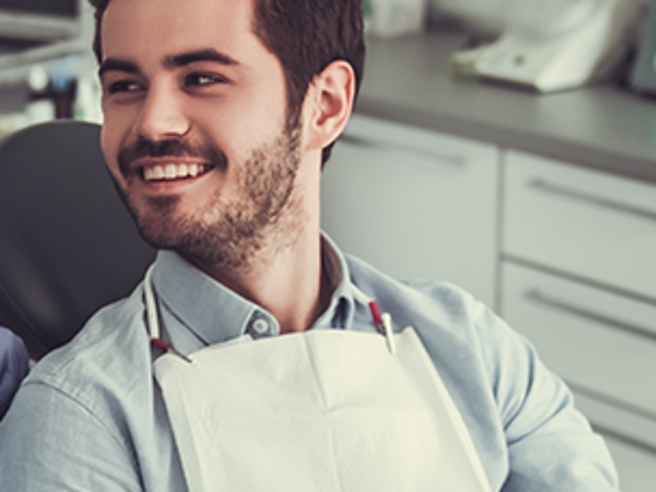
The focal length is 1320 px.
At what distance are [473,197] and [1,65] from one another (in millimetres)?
1182

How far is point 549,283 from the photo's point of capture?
2.37 meters

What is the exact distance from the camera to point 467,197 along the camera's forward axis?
2.43 metres

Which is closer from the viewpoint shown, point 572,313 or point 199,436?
point 199,436

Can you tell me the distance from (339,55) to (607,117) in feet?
4.03

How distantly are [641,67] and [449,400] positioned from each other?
5.00 feet

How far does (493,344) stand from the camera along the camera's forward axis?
129 centimetres

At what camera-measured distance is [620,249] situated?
2.23m

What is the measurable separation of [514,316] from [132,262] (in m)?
1.22

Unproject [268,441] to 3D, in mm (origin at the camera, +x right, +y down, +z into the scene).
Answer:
(-50, 164, 1113)

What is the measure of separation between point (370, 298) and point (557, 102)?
1319 mm

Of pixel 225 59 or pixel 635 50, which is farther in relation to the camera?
pixel 635 50

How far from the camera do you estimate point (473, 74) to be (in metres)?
2.69

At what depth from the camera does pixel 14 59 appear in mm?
2972

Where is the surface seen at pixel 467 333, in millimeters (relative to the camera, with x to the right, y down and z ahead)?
(130, 82, 1268)

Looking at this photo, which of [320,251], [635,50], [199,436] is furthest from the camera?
[635,50]

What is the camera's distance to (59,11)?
10.6 ft

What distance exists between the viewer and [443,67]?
279 centimetres

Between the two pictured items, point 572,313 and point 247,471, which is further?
point 572,313

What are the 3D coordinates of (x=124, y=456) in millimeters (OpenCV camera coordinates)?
(-167, 172, 1072)

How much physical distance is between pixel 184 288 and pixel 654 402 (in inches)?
50.8

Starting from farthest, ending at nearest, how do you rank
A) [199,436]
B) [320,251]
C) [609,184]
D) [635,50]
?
[635,50] → [609,184] → [320,251] → [199,436]

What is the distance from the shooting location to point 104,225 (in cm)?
135
